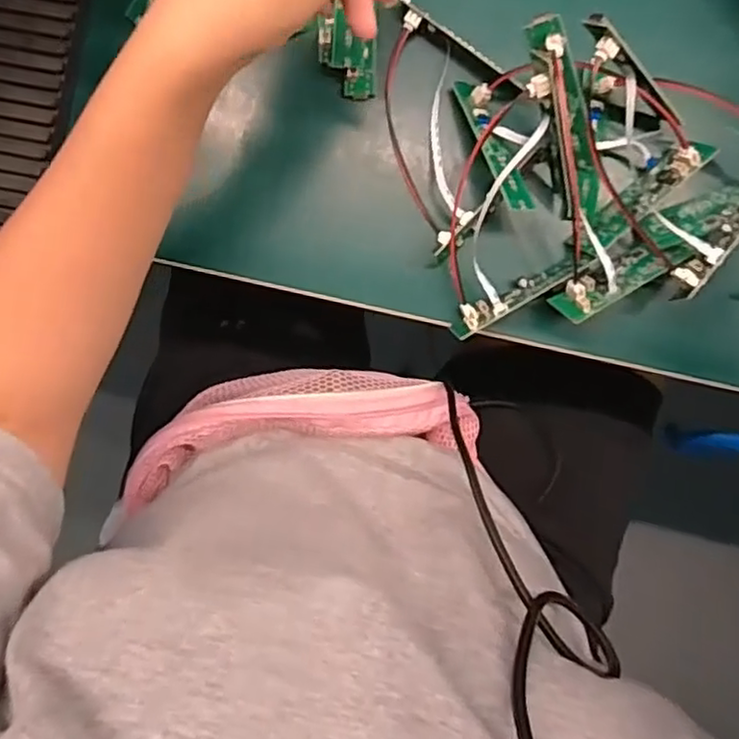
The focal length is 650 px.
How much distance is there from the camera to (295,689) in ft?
0.81

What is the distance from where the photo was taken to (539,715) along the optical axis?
0.851ft

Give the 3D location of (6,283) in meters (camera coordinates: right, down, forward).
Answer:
(-0.156, -0.037, 0.263)

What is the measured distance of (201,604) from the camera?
25.3 centimetres

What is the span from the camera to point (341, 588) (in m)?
0.27

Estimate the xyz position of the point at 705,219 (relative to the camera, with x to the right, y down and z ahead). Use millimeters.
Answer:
(172, -80, 353)

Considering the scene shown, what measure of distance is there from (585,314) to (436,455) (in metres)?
0.15

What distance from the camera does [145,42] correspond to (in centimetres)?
22.6

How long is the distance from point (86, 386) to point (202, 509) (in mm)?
83

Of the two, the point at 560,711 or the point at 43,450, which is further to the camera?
the point at 43,450

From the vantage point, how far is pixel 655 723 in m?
0.28

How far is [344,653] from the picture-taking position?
0.861ft

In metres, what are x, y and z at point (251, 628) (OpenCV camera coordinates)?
(-0.045, 0.094, 0.252)

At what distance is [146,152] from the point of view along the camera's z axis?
0.823 feet

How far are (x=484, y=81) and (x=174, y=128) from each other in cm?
18.1

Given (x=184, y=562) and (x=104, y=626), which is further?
(x=184, y=562)

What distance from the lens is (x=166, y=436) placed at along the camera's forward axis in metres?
0.42

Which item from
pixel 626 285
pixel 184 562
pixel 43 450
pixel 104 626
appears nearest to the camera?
pixel 104 626

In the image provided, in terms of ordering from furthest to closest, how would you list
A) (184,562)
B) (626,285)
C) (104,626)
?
1. (626,285)
2. (184,562)
3. (104,626)

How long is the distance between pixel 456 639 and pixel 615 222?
0.22 m

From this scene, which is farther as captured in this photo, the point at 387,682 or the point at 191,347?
the point at 191,347

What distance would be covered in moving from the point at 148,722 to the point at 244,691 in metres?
0.03

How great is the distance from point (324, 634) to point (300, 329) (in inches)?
12.76
